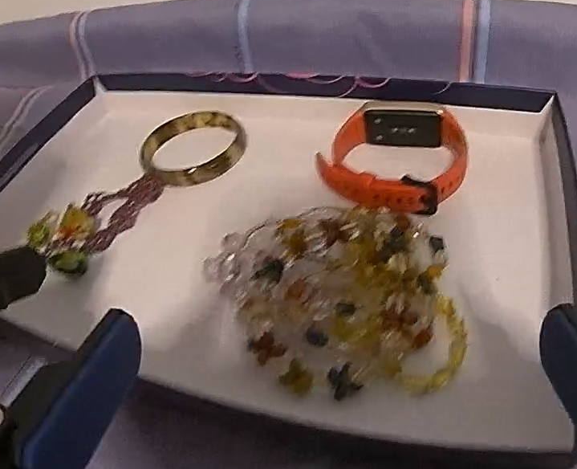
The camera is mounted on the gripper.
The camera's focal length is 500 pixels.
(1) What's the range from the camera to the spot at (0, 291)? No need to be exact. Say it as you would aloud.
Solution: Fourteen centimetres
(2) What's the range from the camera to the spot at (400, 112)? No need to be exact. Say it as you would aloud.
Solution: Twenty-four centimetres
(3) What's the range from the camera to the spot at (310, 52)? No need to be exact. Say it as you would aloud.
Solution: Thirty-four centimetres
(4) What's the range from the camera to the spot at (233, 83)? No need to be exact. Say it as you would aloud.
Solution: Twenty-nine centimetres
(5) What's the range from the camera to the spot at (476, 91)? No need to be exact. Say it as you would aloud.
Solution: Twenty-four centimetres
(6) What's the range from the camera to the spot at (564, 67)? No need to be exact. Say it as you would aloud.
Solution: Twenty-eight centimetres
